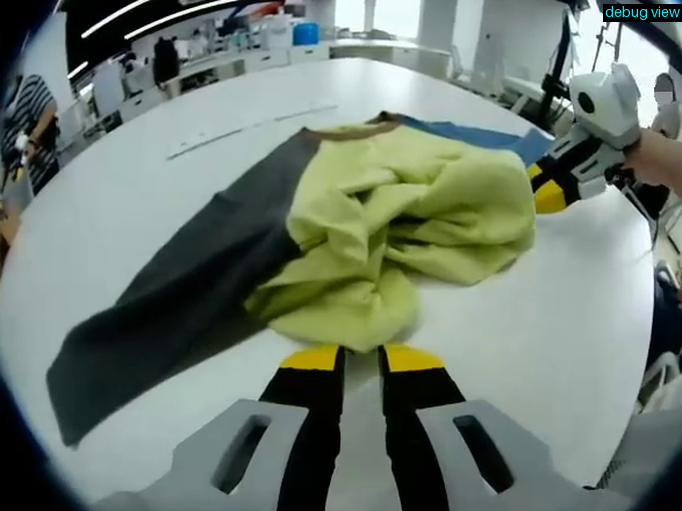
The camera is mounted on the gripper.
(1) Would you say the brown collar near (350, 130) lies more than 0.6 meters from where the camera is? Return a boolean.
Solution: False
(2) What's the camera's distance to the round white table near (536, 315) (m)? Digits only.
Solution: 0.132
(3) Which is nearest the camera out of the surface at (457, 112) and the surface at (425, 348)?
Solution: surface at (425, 348)
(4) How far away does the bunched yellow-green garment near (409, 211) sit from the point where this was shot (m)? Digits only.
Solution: 0.146
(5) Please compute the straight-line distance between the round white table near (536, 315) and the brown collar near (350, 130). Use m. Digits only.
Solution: 0.274
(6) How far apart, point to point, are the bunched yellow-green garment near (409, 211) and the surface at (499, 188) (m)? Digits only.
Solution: 0.070
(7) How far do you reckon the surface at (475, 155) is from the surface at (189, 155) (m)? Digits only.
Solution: 0.338
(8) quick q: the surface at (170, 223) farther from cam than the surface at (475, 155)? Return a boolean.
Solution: True
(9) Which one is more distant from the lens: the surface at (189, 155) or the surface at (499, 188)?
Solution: surface at (189, 155)
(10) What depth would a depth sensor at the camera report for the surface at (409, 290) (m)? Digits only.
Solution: 0.137
